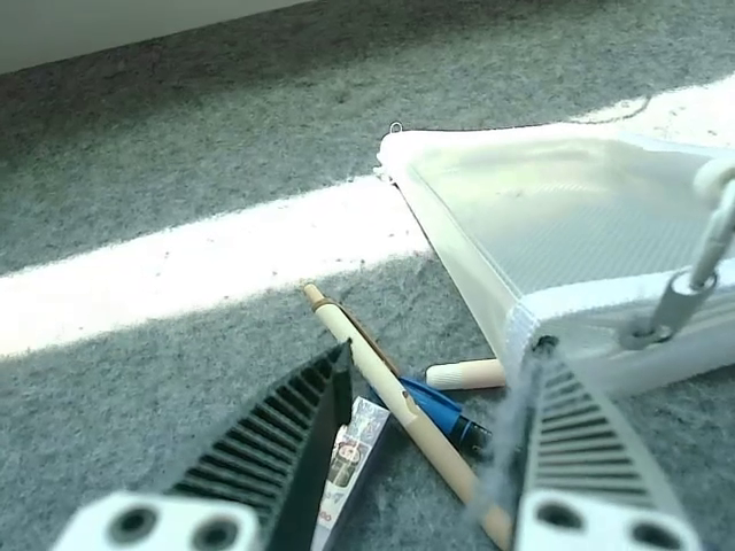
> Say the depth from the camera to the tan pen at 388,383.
22.0 cm
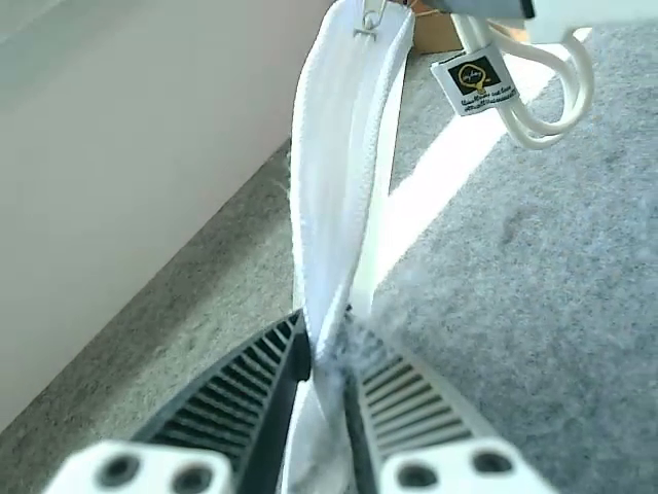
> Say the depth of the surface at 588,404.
22.4 cm
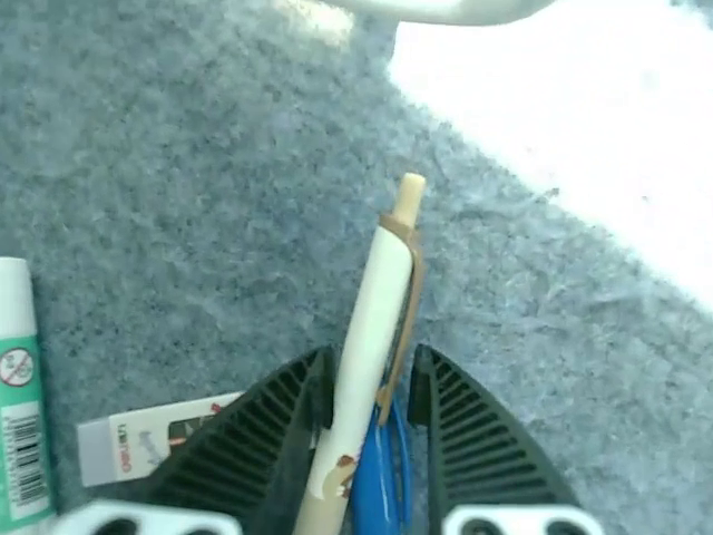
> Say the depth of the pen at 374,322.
11.3 cm
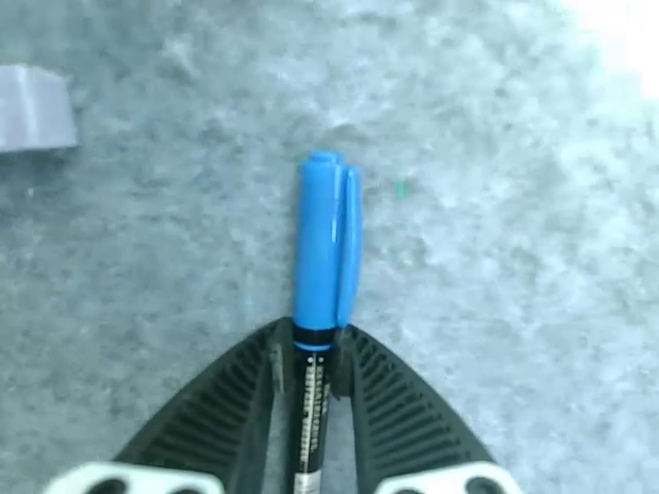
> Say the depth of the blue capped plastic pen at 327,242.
10.5 cm
